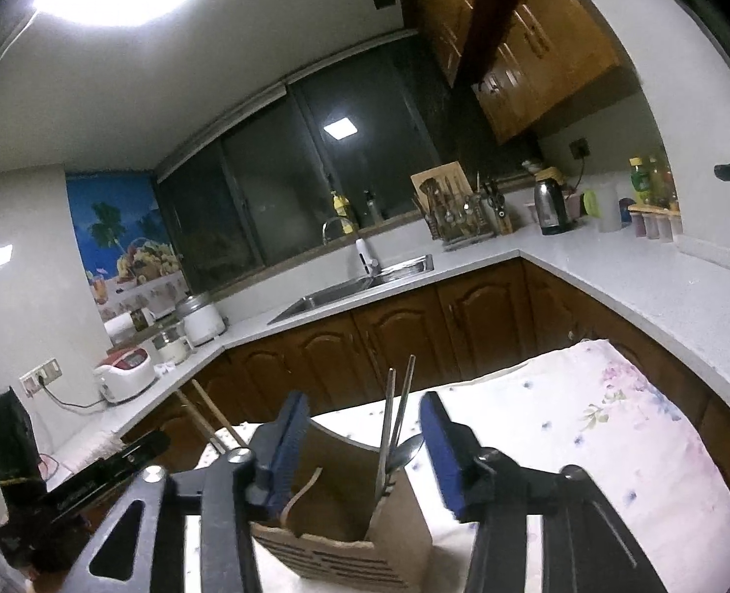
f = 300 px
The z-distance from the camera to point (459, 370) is 1.24m.
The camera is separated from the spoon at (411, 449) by 0.17m.
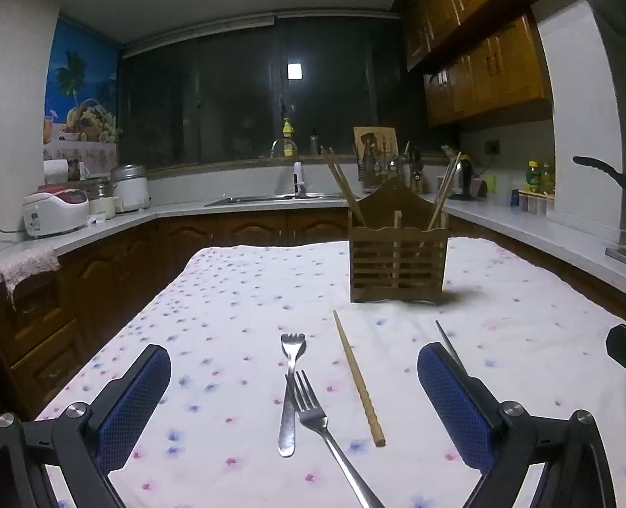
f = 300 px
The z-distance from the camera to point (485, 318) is 0.37m.
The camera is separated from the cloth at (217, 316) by 0.41m.
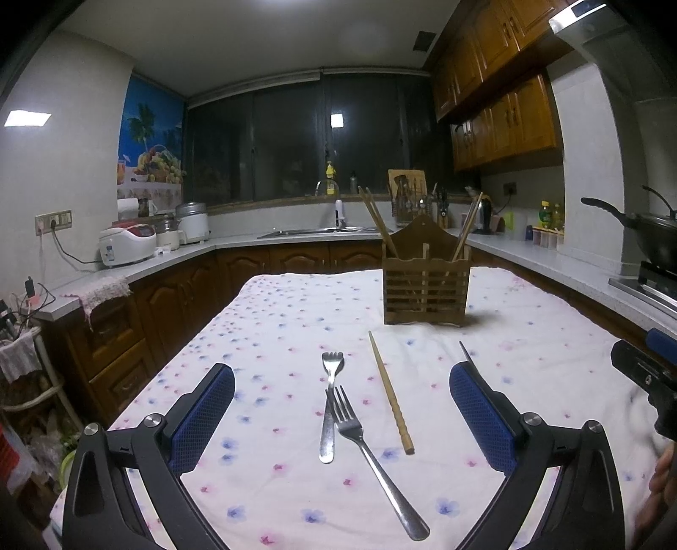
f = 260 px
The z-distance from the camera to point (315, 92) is 1.80m.
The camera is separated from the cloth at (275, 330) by 0.44m.
